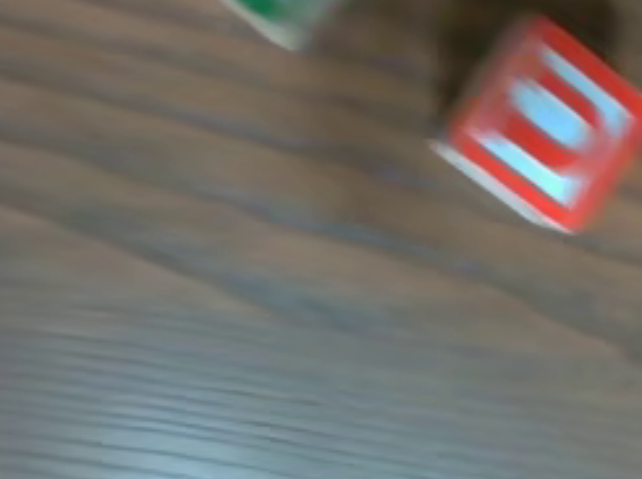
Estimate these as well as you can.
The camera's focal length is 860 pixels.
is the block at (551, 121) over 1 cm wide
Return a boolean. true
